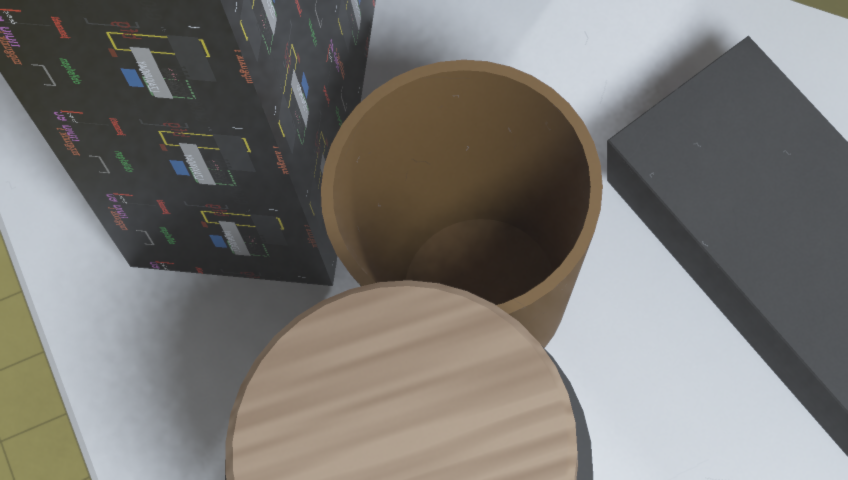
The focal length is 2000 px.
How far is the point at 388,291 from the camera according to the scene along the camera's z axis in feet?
1.461

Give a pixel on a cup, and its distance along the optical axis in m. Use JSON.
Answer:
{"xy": [467, 188], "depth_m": 0.565}

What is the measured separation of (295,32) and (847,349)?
0.554 feet

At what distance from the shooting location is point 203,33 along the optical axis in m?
0.428

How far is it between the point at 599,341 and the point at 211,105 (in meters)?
0.157

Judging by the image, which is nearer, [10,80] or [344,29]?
[10,80]

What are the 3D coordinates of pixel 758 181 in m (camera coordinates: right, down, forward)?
(0.092, -0.016, 0.549)

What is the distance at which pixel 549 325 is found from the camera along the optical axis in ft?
1.769

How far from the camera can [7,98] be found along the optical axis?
0.613 metres

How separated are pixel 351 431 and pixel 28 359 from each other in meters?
1.067

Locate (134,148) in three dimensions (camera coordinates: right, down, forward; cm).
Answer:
(-7.2, -2.3, 49.7)

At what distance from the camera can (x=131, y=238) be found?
56.4cm

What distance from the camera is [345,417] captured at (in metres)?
0.436

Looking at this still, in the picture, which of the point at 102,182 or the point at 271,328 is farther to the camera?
the point at 271,328

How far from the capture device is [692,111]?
558 millimetres

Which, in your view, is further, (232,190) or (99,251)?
(99,251)

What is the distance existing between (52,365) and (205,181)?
101 millimetres

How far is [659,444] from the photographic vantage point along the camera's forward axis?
55.8 centimetres
